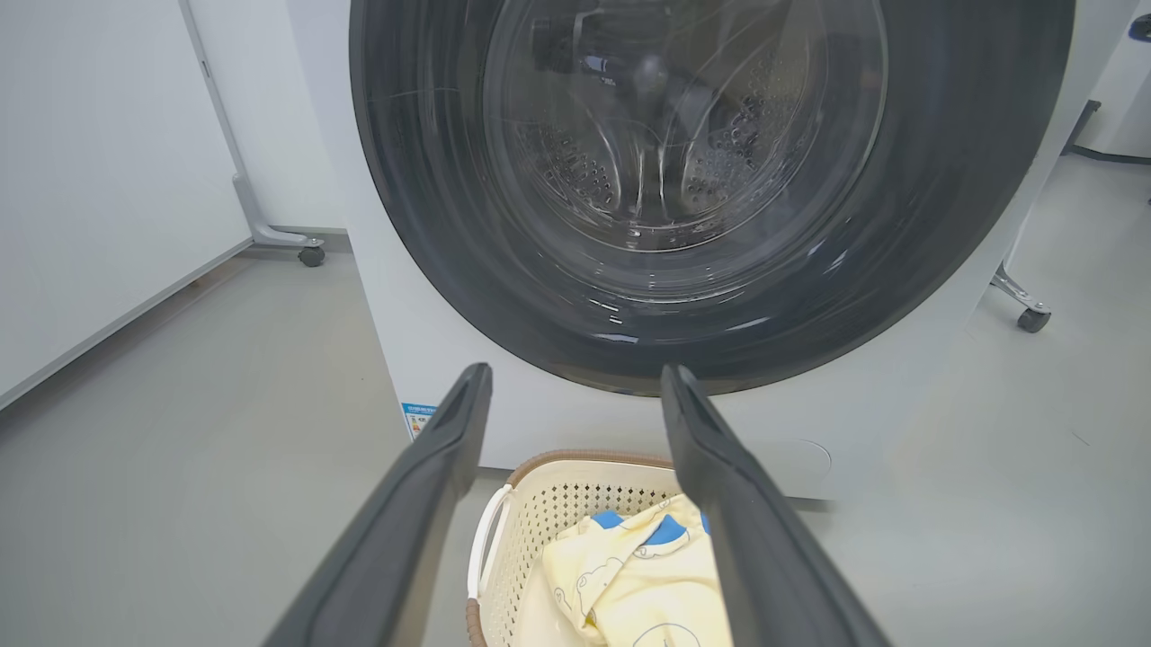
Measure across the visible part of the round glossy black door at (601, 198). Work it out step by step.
Physical size ≈ 44.7 cm
Edge pixels: (380, 198), (1010, 198)
Size in pixels = 1010 - 380 = 630 px
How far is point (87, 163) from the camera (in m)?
0.715
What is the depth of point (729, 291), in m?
0.396
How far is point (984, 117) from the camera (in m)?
0.266
